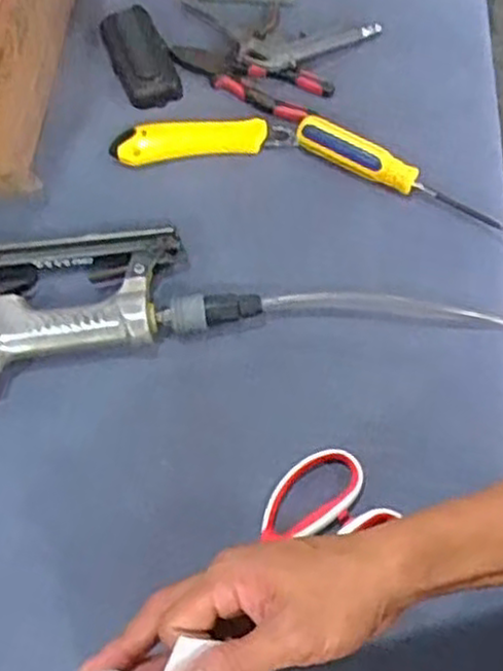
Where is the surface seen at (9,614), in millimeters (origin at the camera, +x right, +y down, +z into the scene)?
(-164, 191, 552)

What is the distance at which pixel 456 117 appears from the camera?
28.37 inches

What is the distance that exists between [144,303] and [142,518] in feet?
0.53

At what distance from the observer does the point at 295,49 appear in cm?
73.1

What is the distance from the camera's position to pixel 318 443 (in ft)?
1.95

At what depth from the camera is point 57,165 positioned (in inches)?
27.65

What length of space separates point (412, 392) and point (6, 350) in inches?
12.42

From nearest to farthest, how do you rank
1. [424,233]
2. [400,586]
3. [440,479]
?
[400,586]
[440,479]
[424,233]

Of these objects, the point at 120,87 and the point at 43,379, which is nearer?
the point at 43,379

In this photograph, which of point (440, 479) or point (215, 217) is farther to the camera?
point (215, 217)

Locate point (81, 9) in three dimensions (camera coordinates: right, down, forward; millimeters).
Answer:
(-168, -324, 789)

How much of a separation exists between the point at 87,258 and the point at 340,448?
261mm

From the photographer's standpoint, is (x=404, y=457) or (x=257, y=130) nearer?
(x=404, y=457)

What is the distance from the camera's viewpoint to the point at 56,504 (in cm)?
58.2

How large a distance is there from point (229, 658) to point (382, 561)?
0.09 metres

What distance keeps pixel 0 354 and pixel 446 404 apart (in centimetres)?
34.6

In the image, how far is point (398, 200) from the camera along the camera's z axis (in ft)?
2.25

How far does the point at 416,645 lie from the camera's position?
0.54 m

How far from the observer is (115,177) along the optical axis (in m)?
0.69

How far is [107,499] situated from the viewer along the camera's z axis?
58.4 cm

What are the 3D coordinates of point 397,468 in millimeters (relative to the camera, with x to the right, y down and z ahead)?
(111, 101, 585)

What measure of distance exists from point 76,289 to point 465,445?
0.34m

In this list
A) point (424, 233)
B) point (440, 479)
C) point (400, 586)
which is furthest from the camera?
point (424, 233)
